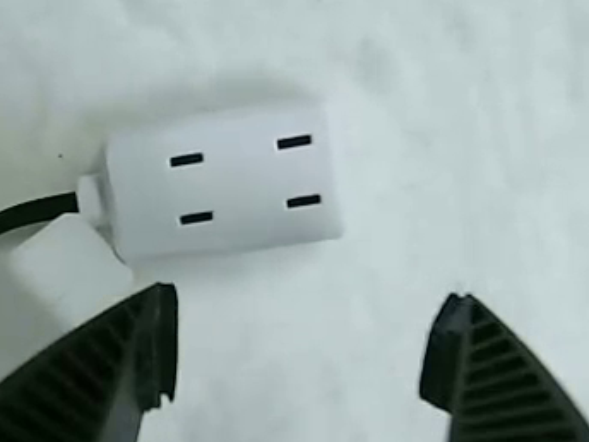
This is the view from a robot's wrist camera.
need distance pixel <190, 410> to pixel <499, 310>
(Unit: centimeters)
7.5cm
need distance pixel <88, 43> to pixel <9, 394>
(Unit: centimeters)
9.2cm
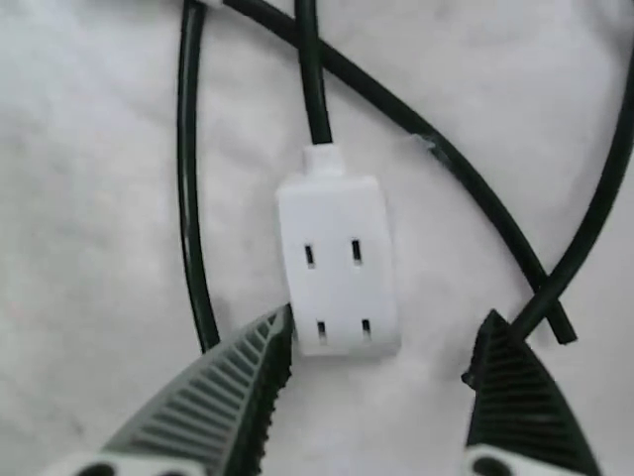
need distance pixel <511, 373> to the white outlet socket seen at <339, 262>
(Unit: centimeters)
5.1cm
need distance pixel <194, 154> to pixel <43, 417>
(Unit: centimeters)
11.4cm
